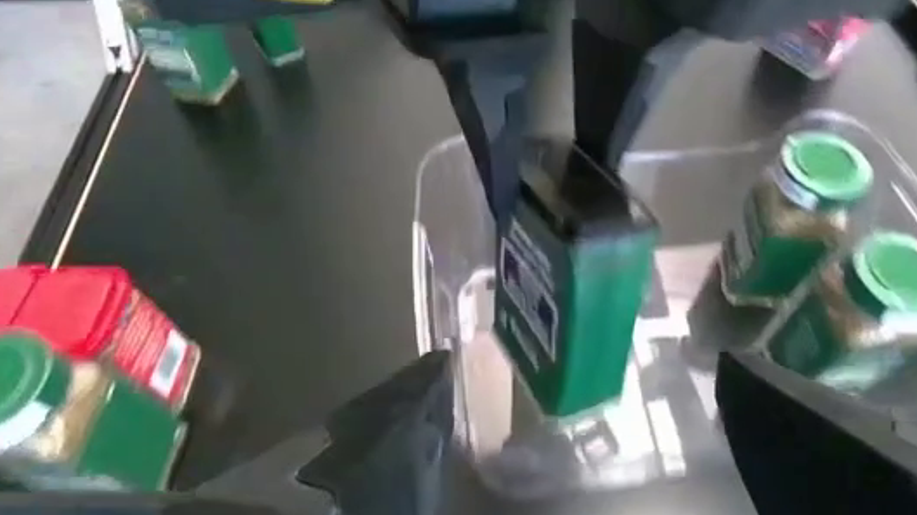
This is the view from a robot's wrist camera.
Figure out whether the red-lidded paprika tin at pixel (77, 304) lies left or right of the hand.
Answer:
I'm going with left.
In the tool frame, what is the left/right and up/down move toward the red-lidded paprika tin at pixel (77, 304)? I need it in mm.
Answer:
Move the gripper 228 mm to the left and 48 mm down.
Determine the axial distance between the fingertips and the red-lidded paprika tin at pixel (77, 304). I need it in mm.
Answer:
Something like 144 mm.
